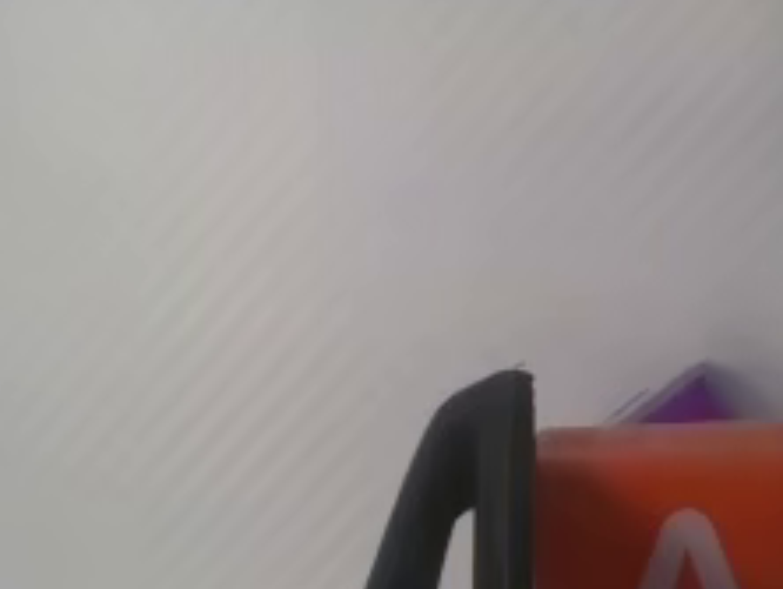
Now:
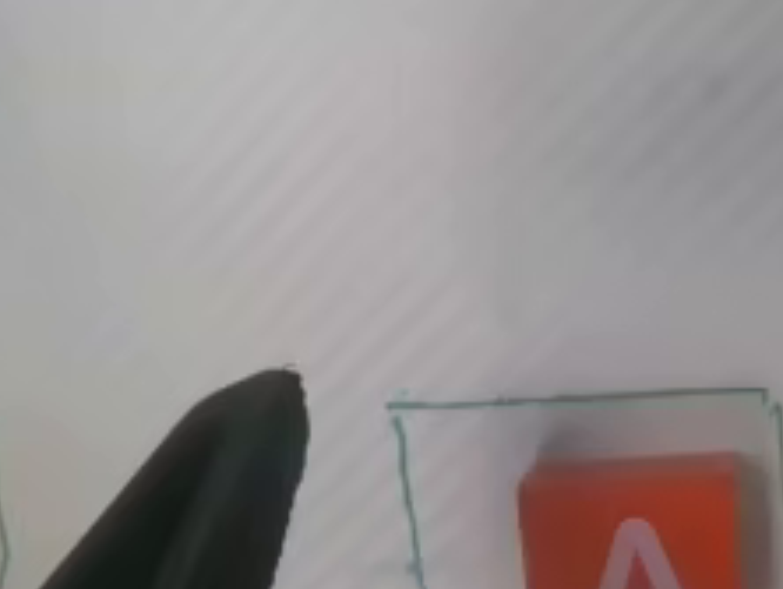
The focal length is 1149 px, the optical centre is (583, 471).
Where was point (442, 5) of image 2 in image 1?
out of view
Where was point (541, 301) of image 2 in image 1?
out of view
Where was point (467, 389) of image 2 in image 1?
out of view
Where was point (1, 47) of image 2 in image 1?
out of view
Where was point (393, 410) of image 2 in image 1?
out of view
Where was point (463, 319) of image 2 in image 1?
out of view
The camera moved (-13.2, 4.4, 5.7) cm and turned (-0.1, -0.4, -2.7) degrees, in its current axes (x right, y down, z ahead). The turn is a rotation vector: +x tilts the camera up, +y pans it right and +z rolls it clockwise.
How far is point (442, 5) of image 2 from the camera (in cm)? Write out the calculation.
Match in image 1: out of view, so can't triangulate
Estimated depth ≈ 15.7 cm
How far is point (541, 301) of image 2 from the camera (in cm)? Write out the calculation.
Match in image 1: out of view, so can't triangulate
Estimated depth ≈ 16.5 cm
